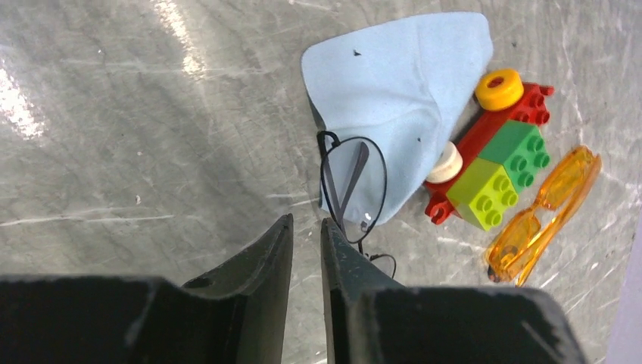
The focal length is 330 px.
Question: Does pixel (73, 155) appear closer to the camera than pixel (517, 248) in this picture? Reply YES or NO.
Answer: YES

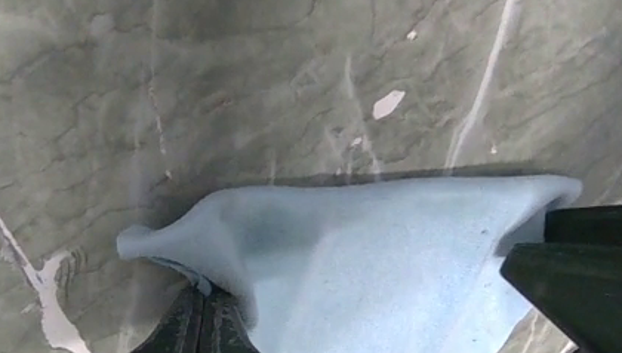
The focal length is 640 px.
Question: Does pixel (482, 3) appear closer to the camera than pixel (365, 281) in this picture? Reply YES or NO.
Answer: YES

